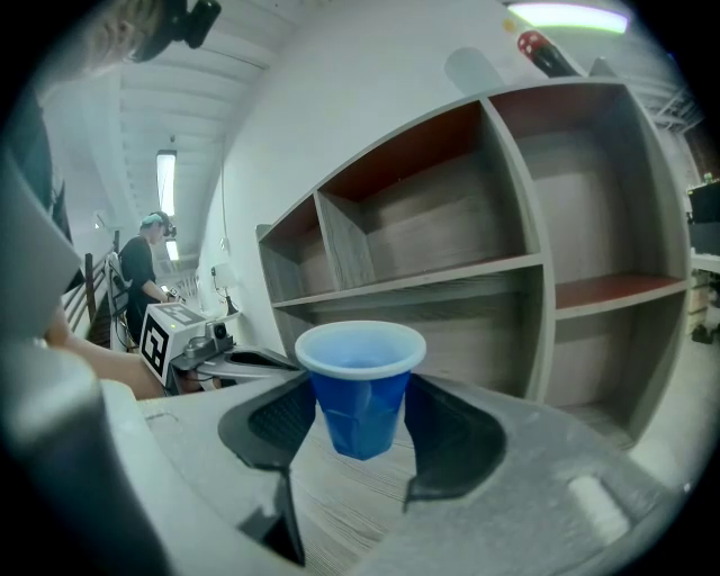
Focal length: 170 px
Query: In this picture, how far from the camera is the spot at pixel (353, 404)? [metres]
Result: 0.068
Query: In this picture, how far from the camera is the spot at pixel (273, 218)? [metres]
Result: 0.671
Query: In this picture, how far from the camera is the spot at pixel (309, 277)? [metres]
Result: 0.561
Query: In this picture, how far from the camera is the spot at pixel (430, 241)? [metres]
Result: 0.319
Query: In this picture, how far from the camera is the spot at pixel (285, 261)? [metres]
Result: 0.550
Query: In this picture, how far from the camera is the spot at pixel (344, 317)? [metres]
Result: 0.495
